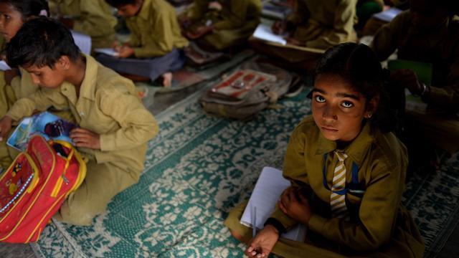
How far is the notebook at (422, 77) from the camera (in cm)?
221.1
